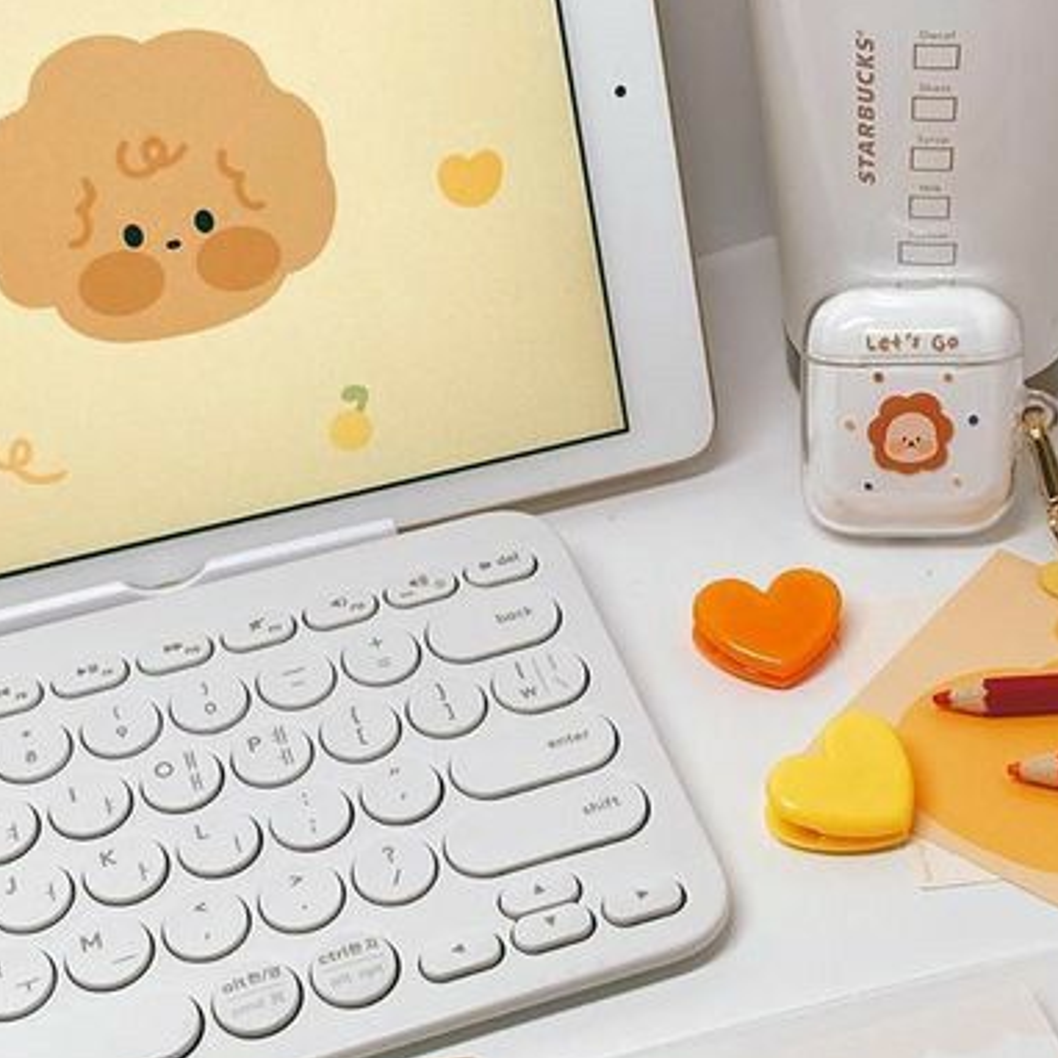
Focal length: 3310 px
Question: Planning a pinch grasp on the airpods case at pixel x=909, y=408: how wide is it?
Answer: ~46mm.

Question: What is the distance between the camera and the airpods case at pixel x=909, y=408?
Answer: ~710mm.

